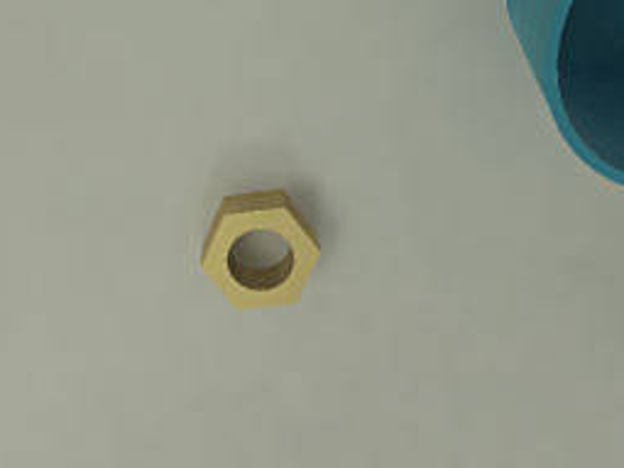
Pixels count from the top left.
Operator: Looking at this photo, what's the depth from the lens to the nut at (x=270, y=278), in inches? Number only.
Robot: 13.9
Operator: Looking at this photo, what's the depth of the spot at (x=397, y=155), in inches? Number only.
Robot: 13.8
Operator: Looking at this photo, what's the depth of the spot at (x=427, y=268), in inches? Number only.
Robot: 14.4
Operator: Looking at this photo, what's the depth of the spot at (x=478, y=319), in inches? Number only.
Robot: 14.7
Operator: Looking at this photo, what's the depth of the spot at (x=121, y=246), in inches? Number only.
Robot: 14.0
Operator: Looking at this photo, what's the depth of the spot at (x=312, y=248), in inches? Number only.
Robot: 13.4
